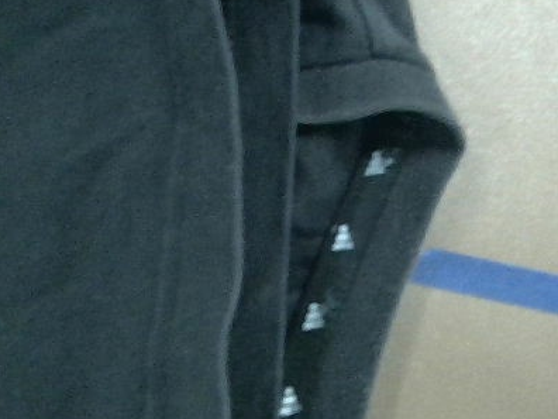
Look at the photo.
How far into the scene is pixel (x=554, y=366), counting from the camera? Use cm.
Roughly 15.6 cm from the viewpoint.
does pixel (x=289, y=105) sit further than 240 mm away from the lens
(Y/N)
N
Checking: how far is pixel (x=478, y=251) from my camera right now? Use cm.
Estimated at 16.2 cm.
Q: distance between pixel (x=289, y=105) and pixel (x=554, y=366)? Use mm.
Somewhere around 92 mm.
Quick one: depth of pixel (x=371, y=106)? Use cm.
15.4 cm.
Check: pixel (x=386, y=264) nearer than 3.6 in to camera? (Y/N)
N
